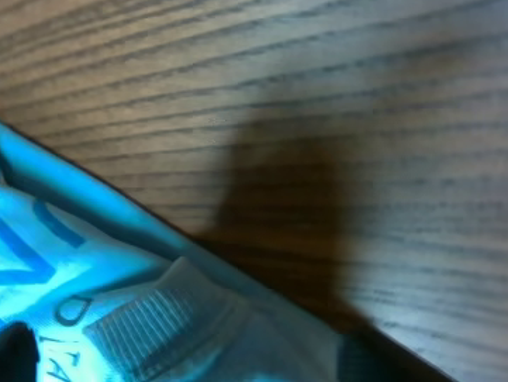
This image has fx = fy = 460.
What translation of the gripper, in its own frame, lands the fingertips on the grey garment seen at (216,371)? 0.8 centimetres to the right, 3.5 centimetres down, 2.6 centimetres forward
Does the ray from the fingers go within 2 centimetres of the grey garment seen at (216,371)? no
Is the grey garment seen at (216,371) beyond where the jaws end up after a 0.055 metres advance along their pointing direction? no
